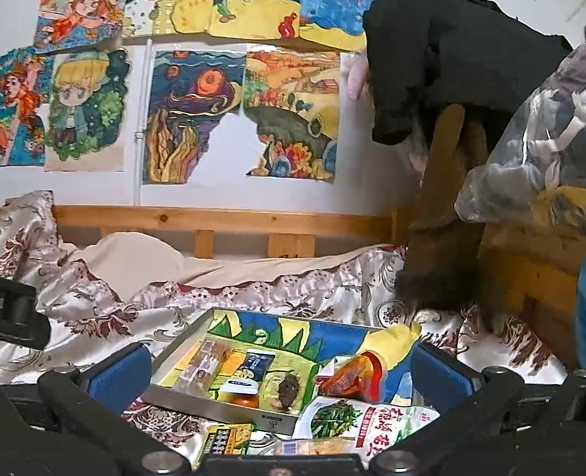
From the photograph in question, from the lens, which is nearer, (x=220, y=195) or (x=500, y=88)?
(x=500, y=88)

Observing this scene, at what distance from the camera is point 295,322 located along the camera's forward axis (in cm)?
66.5

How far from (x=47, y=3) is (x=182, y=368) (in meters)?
1.152

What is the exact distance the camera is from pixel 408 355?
570mm

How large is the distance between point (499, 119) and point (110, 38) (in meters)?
1.002

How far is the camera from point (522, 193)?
0.439 m

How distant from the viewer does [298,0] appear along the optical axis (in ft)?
3.233

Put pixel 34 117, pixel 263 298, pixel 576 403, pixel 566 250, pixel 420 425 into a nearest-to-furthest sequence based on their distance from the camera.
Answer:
pixel 576 403 < pixel 420 425 < pixel 566 250 < pixel 263 298 < pixel 34 117

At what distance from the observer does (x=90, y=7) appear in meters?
0.929

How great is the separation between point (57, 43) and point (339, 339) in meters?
1.109

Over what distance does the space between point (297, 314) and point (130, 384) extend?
2.210 ft

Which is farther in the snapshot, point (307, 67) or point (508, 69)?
point (307, 67)

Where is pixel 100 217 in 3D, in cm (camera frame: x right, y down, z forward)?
(-50.6, -5.8, 97.1)

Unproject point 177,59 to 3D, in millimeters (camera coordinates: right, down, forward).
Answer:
(-311, -489, 987)

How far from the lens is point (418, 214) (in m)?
0.668

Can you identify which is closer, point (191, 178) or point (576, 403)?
point (576, 403)

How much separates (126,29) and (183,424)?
3.342 ft

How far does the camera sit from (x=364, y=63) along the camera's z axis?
0.823 meters

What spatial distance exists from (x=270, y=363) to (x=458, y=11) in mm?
750

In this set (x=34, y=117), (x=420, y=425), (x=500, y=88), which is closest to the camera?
(x=420, y=425)

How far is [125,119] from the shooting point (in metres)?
0.997

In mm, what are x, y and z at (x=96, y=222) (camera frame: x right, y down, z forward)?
(-517, -44, 971)

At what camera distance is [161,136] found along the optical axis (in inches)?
39.92
